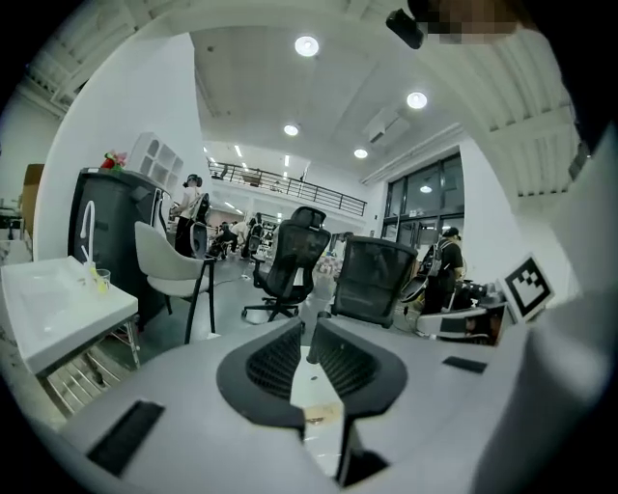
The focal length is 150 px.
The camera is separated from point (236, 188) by 558 centimeters.
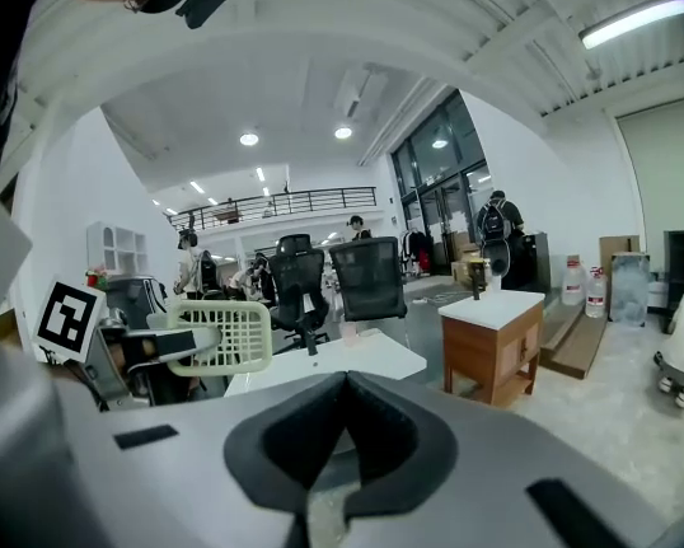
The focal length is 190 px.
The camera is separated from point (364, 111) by 494 centimeters.
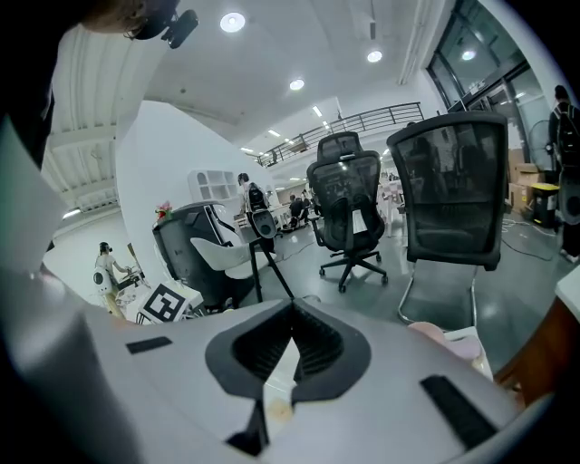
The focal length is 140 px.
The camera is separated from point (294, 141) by 584 centimeters.
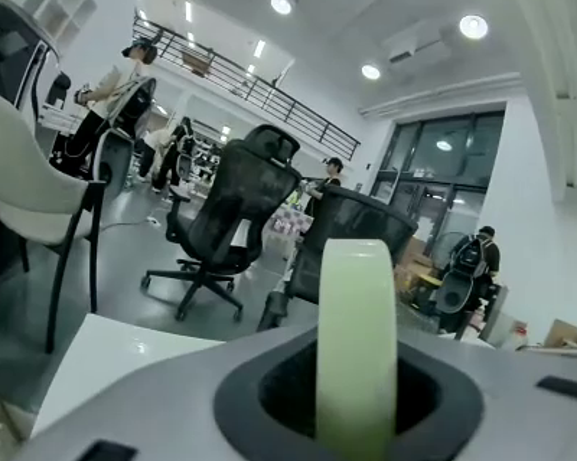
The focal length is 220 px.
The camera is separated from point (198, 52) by 480 centimeters.
